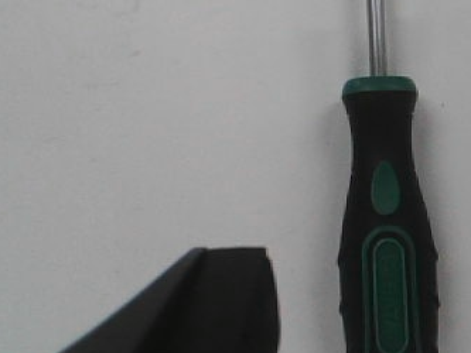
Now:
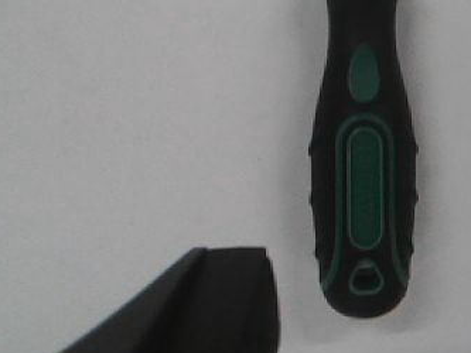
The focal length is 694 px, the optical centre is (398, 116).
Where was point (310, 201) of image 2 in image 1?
[340, 310]
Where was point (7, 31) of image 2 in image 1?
[62, 162]
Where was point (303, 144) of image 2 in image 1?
[332, 256]
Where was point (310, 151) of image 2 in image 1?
[338, 262]
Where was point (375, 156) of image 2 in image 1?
[399, 265]
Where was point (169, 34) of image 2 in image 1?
[206, 158]
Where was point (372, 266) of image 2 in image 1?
out of view
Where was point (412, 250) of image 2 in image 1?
out of view
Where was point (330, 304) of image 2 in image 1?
out of view
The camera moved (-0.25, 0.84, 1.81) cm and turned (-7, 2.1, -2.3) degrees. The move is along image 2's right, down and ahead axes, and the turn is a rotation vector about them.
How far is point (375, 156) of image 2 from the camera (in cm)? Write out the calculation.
In image 1: (399, 265)
Lens distortion: small
Without the rotation = (399, 265) rotated by (7, -2.1, 2.3) degrees = (370, 178)
Parallax in y = 178 - 156 = 22 px
Pixels from centre = 178 - 116 = 62 px
Depth = (focal length * move down - pixels from centre * move ahead) / parallax = (694 * 0.84 - 62 * 1.81) / 22 = (582.96 - 112.22) / 22 = 470.74 / 22 = 21.4 cm
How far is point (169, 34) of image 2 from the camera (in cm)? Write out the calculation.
In image 1: (206, 158)
Lens distortion: small
Without the rotation = (206, 158) rotated by (7, -2.1, 2.3) degrees = (178, 65)
Parallax in y = 65 - 34 = 31 px
Pixels from centre = 65 - 116 = -51 px
Depth = (focal length * move down - pixels from centre * move ahead) / parallax = (694 * 0.84 - (-51) * 1.81) / 31 = (582.96 - (-92.31)) / 31 = 675.27 / 31 = 21.8 cm
